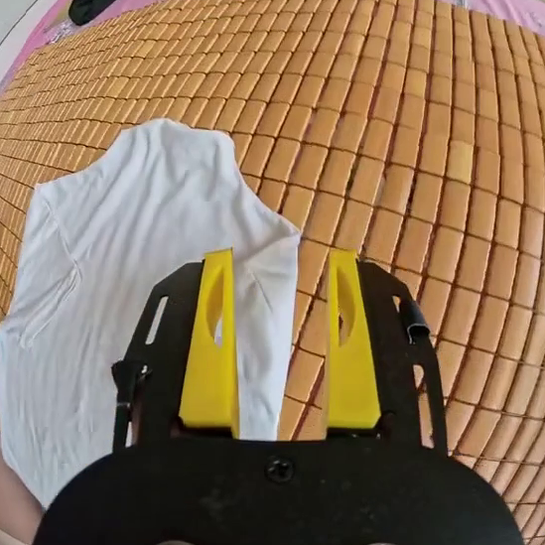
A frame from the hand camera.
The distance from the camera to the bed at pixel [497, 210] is 16.0cm.
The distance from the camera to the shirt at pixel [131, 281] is 23.2cm.
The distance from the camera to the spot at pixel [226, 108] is 23.3cm.
